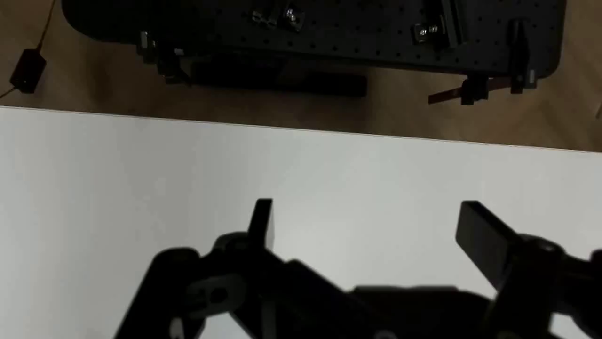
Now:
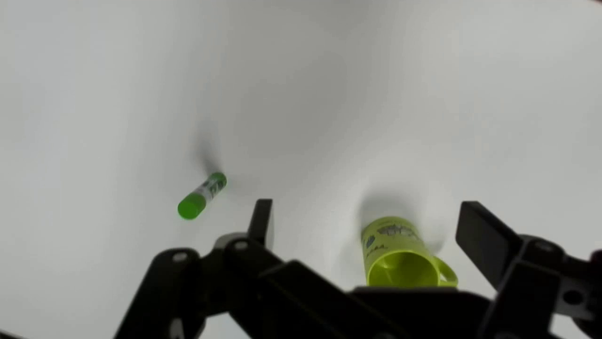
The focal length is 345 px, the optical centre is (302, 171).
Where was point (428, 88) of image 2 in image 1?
[285, 232]
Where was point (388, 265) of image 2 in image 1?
out of view
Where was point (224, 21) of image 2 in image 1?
[85, 236]
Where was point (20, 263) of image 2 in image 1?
out of view
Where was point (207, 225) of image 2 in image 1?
out of view
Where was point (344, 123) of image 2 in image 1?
hidden
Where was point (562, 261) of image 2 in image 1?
on the gripper
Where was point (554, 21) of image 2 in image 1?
[356, 157]
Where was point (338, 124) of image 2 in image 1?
hidden
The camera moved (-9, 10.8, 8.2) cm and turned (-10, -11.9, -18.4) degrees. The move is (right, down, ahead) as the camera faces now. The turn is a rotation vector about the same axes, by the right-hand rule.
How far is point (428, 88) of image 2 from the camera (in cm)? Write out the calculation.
Same point in image 1: (285, 232)
Lens distortion: small
Corrected for the turn = (285, 232) rotated by (10, 11.9, 18.4) degrees = (347, 175)
Disparity in y = 175 − 88 = 87 px
Pixels from centre = 175 − 171 = 4 px
Depth = (focal length × move down − pixels from centre × move ahead) / disparity = (345 × 10.8 − 4 × 8.2) / 87 = (3726 − 32.8) / 87 = 3693.2 / 87 = 42.5 cm
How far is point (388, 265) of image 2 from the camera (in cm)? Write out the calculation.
Same point in image 1: out of view, so can't triangulate
Depth ≈ 49.3 cm
